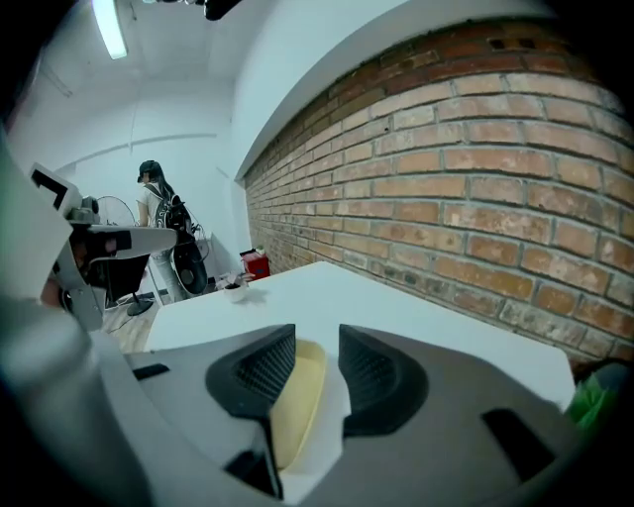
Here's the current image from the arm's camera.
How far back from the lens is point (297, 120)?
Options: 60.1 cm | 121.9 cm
60.1 cm
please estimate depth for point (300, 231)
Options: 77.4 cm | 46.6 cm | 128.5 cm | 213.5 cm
77.4 cm
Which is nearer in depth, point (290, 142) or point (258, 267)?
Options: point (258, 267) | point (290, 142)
point (290, 142)
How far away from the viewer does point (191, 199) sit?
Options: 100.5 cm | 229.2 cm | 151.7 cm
151.7 cm
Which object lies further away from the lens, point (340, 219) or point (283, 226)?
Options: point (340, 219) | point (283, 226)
point (283, 226)
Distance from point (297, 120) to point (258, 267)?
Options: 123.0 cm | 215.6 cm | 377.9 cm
123.0 cm
